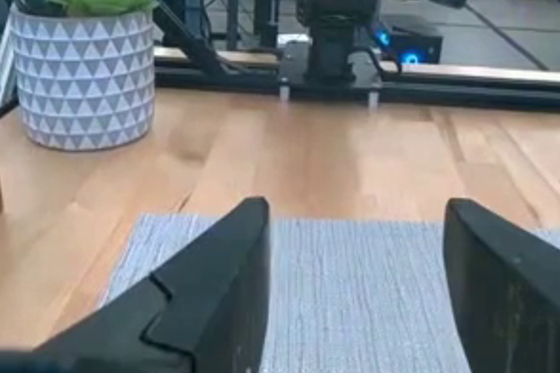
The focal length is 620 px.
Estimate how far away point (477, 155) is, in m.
0.619
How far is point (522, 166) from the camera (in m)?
0.599
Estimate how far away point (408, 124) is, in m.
0.690
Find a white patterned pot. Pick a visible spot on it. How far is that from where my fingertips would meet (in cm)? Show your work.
Where the fingertips would meet: at (352, 243), depth ≈ 10.9 cm
White patterned pot: at (86, 58), depth ≈ 54.8 cm
Ahead = object depth − fingertip depth = 54.8 − 10.9 = 43.9 cm
Right of the fingertips ≈ -19.2 cm
Down from the fingertips ≈ -8.9 cm
Straight-line distance = √(ahead² + right² + down²) = √(43.9² + (-19.2)² + (-8.9)²) = 48.7 cm
